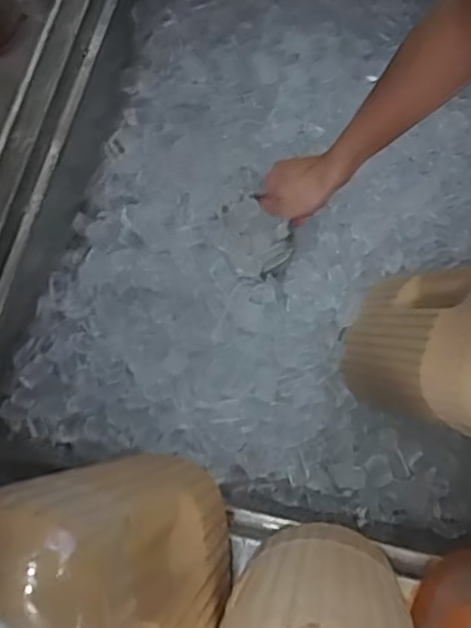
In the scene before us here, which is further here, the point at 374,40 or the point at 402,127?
the point at 374,40

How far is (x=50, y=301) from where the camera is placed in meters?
0.58

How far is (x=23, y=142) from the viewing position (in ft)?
1.65

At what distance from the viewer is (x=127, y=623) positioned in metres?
0.26

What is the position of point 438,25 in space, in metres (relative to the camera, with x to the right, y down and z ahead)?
(0.151, -0.217, 0.411)

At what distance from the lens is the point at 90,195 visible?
61.1 cm

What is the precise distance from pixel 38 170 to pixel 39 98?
0.06m

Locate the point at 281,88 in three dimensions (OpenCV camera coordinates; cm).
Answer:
(5.2, -25.2, 64.4)

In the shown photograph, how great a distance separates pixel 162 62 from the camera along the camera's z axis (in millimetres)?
626

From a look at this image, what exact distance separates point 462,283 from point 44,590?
36.8 cm

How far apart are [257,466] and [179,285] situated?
0.19m

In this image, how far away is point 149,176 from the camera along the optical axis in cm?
61.6

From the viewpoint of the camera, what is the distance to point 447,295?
484mm

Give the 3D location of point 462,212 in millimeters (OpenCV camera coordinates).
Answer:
(249, -112, 614)

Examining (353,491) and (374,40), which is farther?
(374,40)

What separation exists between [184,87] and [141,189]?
124 millimetres

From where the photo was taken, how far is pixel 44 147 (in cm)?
51.8

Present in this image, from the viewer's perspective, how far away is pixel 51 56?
0.51 m

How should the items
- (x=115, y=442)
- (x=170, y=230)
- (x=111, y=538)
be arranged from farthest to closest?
(x=170, y=230) > (x=115, y=442) > (x=111, y=538)

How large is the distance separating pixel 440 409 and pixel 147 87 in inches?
17.11

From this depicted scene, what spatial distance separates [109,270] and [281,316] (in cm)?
17.2

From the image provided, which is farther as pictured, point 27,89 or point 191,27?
point 191,27

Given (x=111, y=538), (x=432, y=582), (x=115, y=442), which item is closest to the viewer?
(x=111, y=538)
